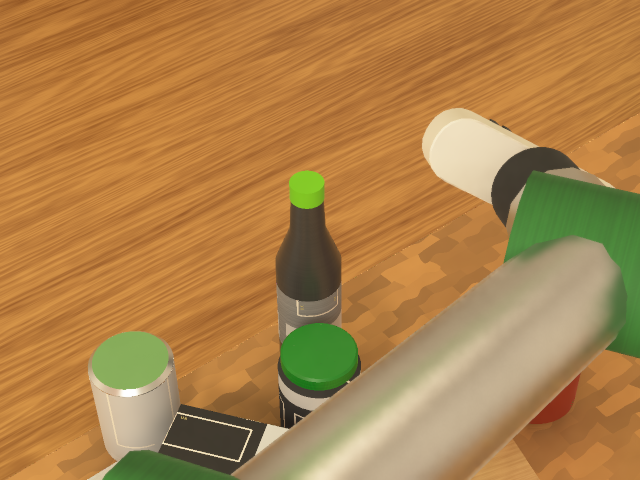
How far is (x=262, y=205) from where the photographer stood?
221.6cm

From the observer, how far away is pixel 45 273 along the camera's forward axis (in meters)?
2.088

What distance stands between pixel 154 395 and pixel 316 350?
144 mm

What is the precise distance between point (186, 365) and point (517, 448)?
37.76 inches

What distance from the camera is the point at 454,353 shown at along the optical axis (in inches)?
20.62

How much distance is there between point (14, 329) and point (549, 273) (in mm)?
1555

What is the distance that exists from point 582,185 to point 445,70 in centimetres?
192.7

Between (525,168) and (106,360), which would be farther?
(106,360)

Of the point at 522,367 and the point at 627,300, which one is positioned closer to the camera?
the point at 522,367

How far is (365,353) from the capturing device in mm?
1144

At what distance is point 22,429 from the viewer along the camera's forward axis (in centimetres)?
183.7

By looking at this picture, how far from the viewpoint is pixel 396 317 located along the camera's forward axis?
46.41 inches

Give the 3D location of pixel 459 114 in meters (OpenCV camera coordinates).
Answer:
(0.090, -0.081, 0.744)

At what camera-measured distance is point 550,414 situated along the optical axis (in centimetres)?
106.5

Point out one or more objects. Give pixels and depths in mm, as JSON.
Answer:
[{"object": "can", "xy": [134, 391], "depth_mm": 974}]

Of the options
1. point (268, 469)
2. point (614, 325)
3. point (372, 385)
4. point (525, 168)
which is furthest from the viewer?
point (525, 168)

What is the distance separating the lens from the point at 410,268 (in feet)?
4.033

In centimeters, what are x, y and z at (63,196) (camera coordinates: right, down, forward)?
(-49.7, -8.4, 224.0)
